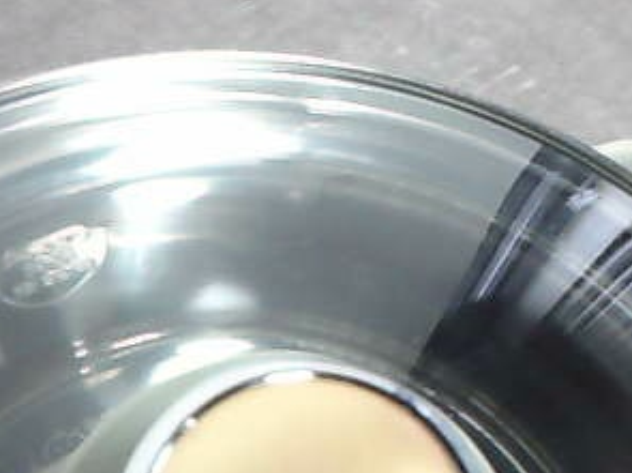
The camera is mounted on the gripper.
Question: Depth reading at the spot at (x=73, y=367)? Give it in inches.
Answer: Roughly 8.6 inches.

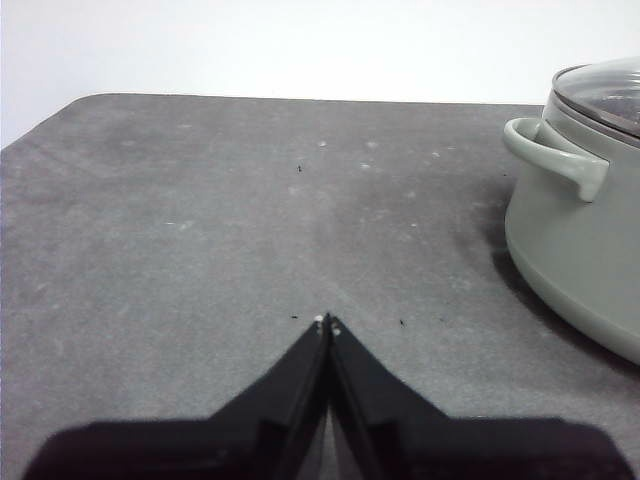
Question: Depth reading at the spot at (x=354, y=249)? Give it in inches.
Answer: Roughly 15.1 inches.

